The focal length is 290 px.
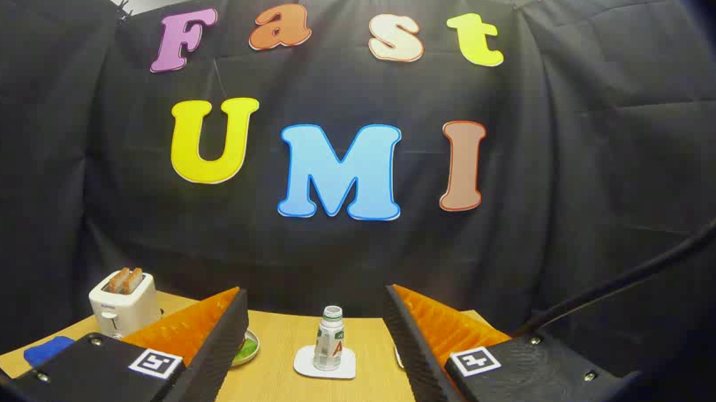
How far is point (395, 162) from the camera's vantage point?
2.707 ft

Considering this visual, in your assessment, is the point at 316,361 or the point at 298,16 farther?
the point at 298,16

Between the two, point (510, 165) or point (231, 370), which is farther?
point (510, 165)

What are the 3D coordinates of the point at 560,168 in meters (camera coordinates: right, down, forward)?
(0.699, -0.105, 0.809)

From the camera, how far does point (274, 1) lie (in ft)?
2.557

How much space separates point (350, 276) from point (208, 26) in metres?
1.140

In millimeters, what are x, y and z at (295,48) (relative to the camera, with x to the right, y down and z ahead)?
(-189, -566, 796)

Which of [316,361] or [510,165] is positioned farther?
[510,165]

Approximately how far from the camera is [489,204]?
839mm

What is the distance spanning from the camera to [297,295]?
859 millimetres

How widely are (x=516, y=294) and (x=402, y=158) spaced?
26.84 inches

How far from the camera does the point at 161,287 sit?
86.3 centimetres

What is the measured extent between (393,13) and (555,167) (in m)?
0.815

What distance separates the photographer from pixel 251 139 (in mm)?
823

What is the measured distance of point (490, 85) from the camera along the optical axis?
2.645ft

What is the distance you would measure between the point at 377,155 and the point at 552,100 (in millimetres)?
693

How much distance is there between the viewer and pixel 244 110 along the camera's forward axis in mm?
814

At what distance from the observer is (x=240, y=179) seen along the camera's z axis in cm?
83.1

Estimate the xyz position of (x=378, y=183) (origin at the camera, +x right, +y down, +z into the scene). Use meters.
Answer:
(0.059, -0.056, 0.827)

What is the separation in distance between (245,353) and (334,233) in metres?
0.460

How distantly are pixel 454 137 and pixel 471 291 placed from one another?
0.562 m
